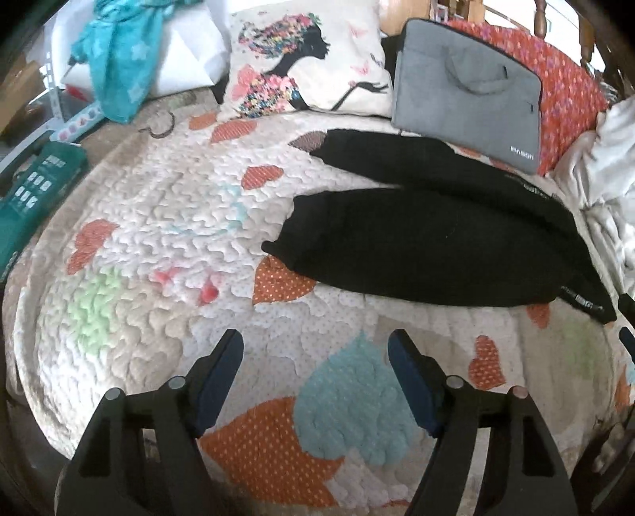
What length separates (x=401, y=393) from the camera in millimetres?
148

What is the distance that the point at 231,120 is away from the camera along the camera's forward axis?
407mm

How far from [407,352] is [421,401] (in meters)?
0.022

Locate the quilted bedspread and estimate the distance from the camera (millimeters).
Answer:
[159,222], 246 millimeters

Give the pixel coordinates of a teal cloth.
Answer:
(119, 60)

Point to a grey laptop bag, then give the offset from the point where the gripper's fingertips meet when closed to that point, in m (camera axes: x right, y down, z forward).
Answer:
[468, 91], offset (0.317, -0.399, 0.201)

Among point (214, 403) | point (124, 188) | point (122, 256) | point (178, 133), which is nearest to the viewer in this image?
point (214, 403)

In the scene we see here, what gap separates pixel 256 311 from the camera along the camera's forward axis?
184mm

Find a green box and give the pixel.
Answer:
(32, 191)

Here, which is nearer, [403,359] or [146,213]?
[403,359]

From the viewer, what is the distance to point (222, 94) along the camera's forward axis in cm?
50.6

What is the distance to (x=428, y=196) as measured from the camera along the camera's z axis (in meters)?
0.265

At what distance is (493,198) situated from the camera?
0.256m

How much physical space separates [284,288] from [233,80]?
1.576 feet

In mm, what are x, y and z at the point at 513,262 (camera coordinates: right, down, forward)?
(217, -6, 203)

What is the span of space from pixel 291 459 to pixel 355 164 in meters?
0.334

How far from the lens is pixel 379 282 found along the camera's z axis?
0.195 metres

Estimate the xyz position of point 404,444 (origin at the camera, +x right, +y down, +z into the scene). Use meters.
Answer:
(0.060, 0.120, 0.125)

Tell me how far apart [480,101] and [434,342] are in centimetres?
50.7

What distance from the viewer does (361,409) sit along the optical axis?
143 millimetres

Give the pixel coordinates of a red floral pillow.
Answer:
(568, 87)

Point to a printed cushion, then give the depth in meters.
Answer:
(306,64), 0.349 meters

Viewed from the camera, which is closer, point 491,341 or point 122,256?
point 491,341
